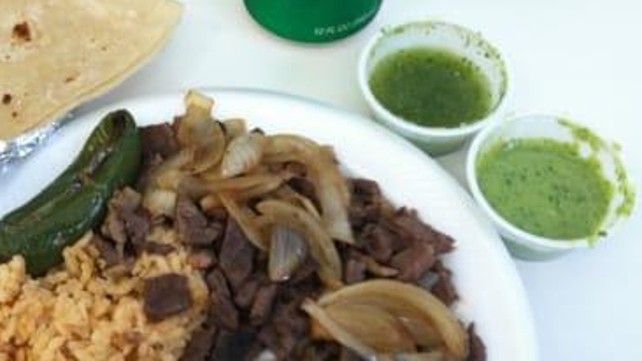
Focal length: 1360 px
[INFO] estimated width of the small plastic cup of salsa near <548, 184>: 0.06m.
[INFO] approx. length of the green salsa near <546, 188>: 0.05m.
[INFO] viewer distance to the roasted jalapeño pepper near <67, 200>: 0.50m.
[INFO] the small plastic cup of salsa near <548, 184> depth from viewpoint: 0.51m.
